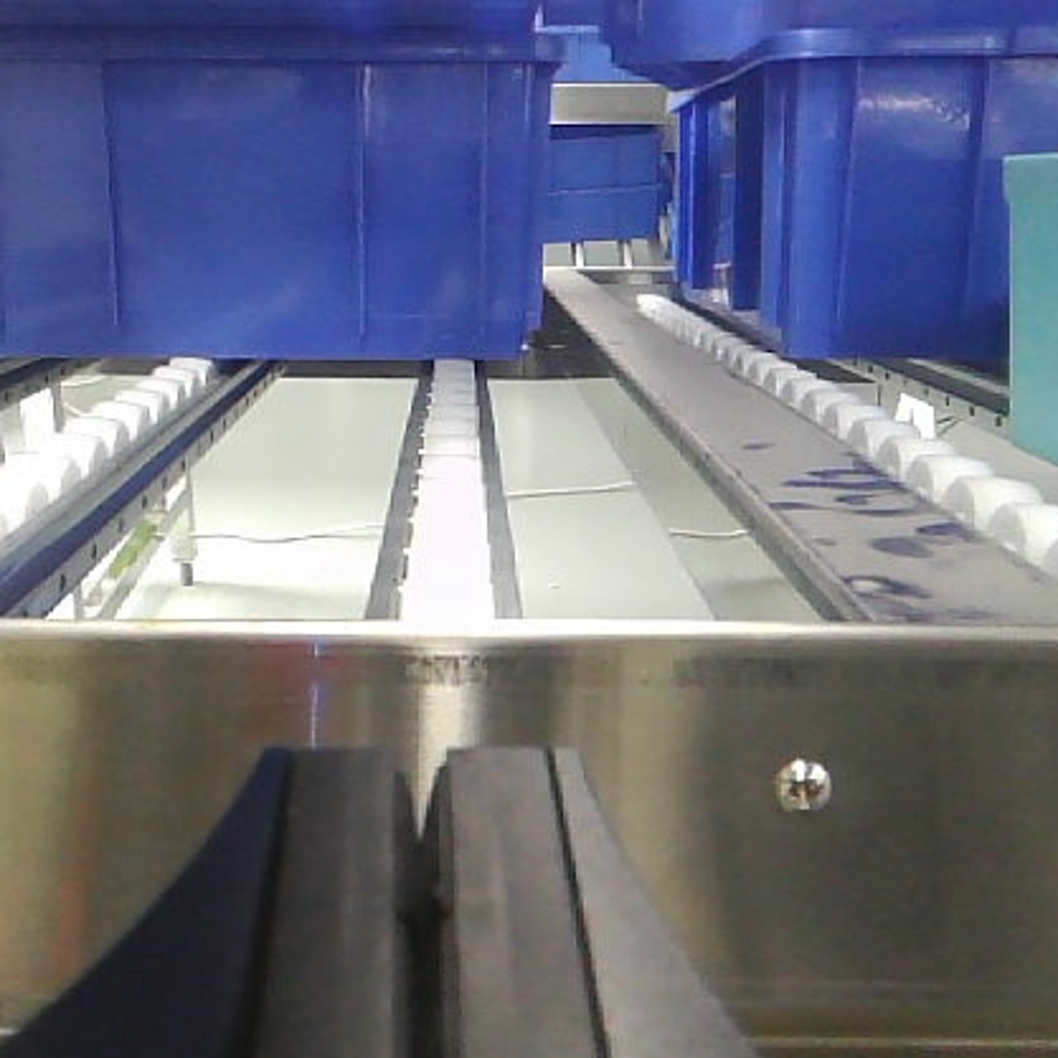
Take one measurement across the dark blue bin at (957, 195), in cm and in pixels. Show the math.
Actual span ≈ 16.8 cm
Endpoints: (957, 34), (957, 359)
Span in the image = 359 − 34 = 325 px
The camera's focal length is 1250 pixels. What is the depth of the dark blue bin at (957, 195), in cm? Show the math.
Depth = focal length × actual span / span in the image = 1250 × 16.8 / 325 = 64.6 cm
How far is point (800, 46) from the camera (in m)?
0.636
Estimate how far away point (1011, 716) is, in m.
0.207
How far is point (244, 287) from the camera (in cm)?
69.4
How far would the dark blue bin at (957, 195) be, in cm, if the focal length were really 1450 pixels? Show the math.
Depth = focal length × actual span / span in the image = 1450 × 16.8 / 325 = 75.0 cm
